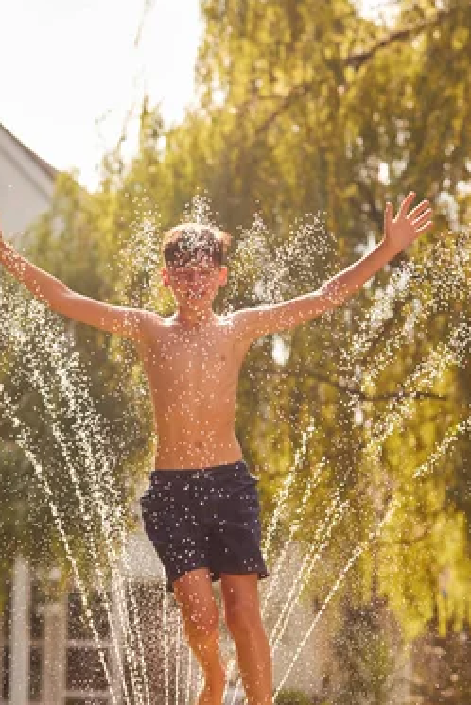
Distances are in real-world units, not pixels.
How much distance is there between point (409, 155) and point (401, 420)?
5.89 ft

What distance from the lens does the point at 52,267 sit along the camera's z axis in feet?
57.1

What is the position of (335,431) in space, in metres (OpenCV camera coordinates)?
(0.70, 0.55, 14.47)

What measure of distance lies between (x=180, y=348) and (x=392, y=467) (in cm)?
683

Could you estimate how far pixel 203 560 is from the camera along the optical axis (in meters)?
7.68

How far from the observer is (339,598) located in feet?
61.7

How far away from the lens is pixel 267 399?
578 inches

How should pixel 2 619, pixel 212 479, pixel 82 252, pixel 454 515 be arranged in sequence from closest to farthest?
pixel 212 479 < pixel 454 515 < pixel 82 252 < pixel 2 619

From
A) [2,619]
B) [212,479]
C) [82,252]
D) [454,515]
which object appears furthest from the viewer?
[2,619]

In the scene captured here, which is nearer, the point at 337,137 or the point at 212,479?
the point at 212,479

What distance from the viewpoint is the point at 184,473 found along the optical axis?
25.2 feet

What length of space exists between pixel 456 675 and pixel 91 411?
13.6 ft

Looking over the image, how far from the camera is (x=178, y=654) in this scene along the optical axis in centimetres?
1922

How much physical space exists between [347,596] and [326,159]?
5764mm

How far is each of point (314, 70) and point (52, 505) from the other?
6243 millimetres

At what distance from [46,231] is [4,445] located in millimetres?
2276

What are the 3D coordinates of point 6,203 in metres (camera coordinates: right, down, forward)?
(-2.49, -1.62, 22.52)

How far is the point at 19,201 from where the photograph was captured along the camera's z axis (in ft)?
73.9

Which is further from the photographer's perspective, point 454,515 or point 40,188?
point 40,188

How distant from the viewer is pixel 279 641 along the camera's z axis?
65.6ft

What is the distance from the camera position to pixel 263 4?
14752mm

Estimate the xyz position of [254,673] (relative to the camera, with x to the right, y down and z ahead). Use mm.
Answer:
(70, 1192, 7667)
